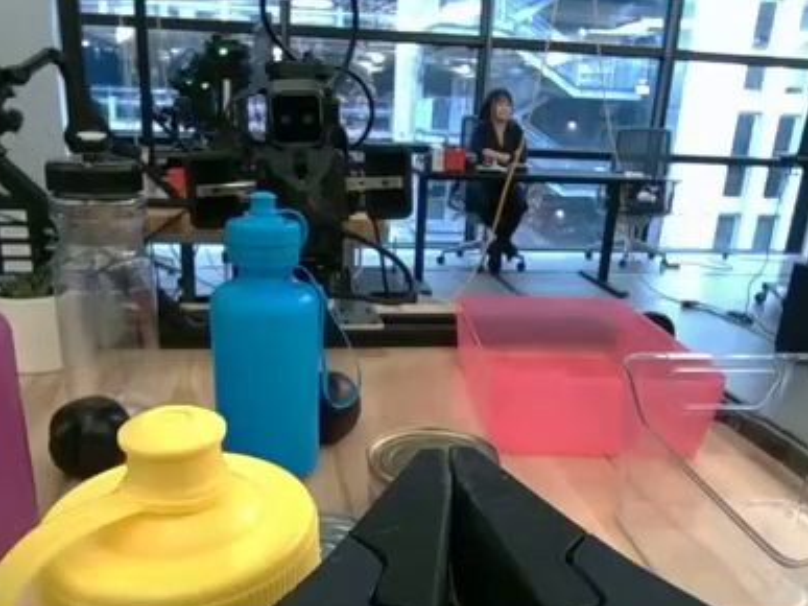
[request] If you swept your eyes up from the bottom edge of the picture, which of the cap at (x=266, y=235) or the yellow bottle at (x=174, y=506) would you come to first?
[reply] The yellow bottle
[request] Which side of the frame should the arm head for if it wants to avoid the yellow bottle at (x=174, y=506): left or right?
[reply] Right
